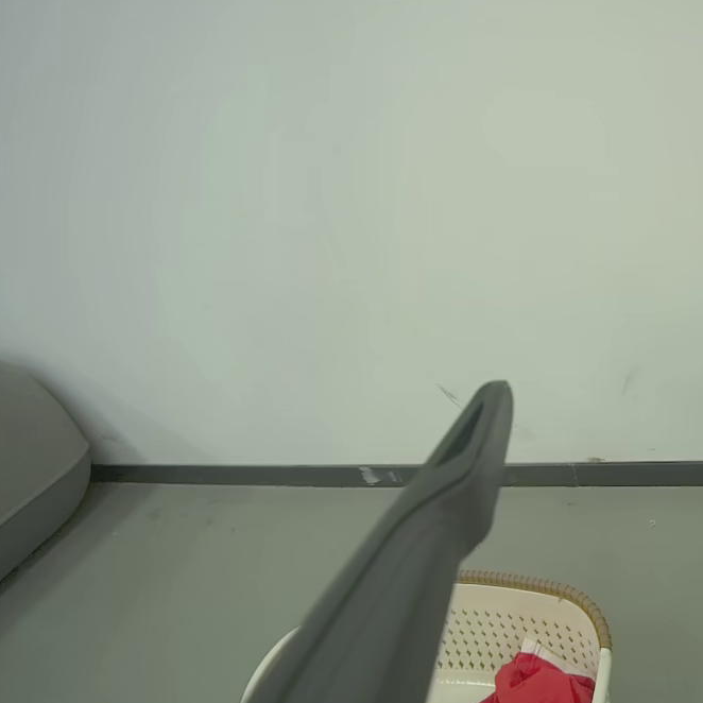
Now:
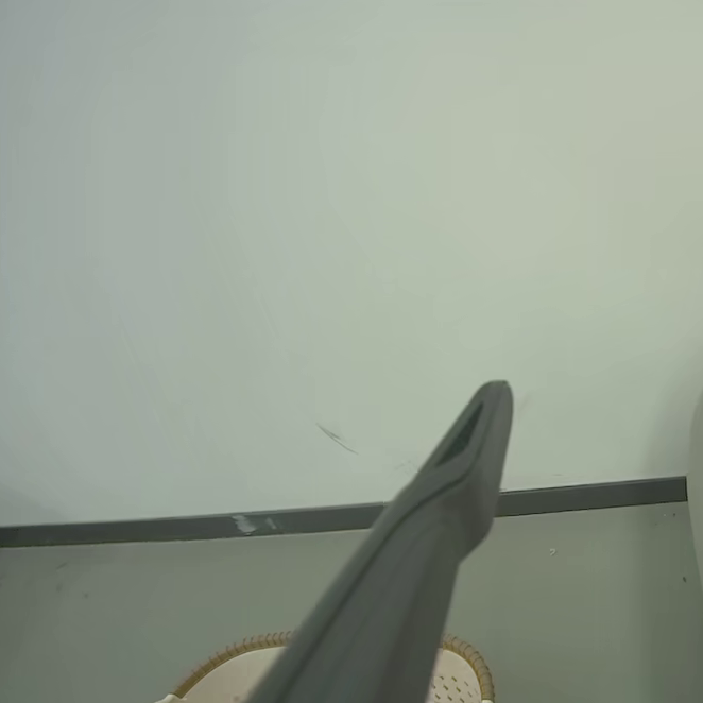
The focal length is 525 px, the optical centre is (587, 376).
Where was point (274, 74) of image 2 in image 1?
[424, 55]
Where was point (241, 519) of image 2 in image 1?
[366, 471]
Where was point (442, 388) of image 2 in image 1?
[556, 358]
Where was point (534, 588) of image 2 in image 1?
[635, 557]
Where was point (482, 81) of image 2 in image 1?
[619, 55]
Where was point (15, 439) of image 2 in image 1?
[177, 389]
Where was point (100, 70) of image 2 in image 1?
[270, 54]
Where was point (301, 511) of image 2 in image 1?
[417, 468]
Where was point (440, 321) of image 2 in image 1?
[559, 293]
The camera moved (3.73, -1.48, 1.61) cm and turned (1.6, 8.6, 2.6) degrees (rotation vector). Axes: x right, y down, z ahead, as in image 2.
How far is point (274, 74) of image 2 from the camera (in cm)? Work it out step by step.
Same point in image 1: (424, 55)
Lens distortion: too large to triangulate
Depth by eye ~ 45.3 cm
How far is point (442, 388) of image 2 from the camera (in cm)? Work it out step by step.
Same point in image 1: (556, 358)
Lens distortion: small
Without the rotation = (556, 358) rotated by (-1.6, -8.6, -2.6) degrees = (475, 376)
Shift in x = 475 - 442 = 33 px
Pixels from centre = 475 - 587 = -112 px
Depth = (focal length * move right - pixels from centre * move ahead) / shift = (525 * 3.73 - (-112) * 1.61) / 33 = (1958.25 - (-180.32)) / 33 = 2138.57 / 33 = 64.8 cm
